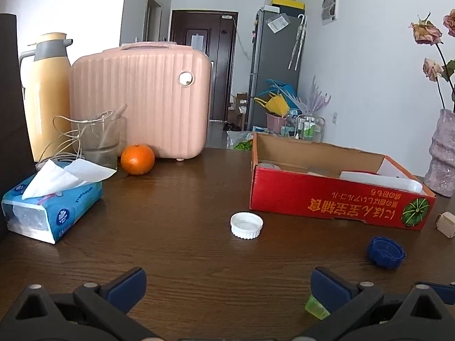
<question>Which way, left or right, should the view swing so the shot moves off the white cap near (247, 225) and onto the vase near (446, 171)?
(a) left
(b) right</question>
<answer>b</answer>
<question>When swapping the white cap near (247, 225) and the vase near (446, 171), which object travels toward the right of the frame: the vase near (446, 171) or the white cap near (247, 225)?
(a) the white cap
(b) the vase</question>
<answer>a</answer>
